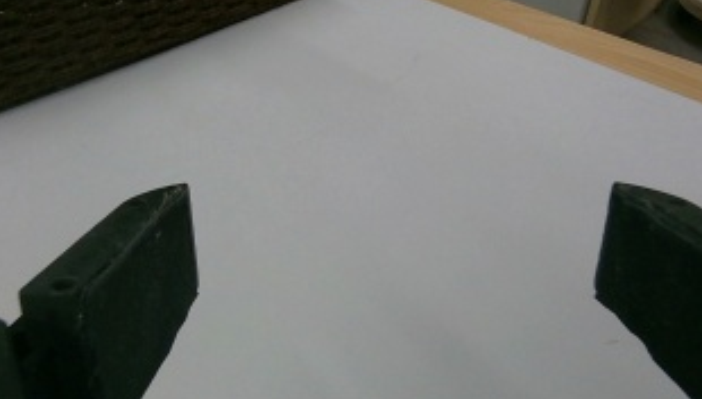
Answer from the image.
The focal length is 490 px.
The spot at pixel x=272, y=175 sits 12 in from the camera.
Measured from the camera, the spot at pixel x=551, y=82 is 15 in away.
The depth of the spot at pixel x=343, y=155 is 13 in.
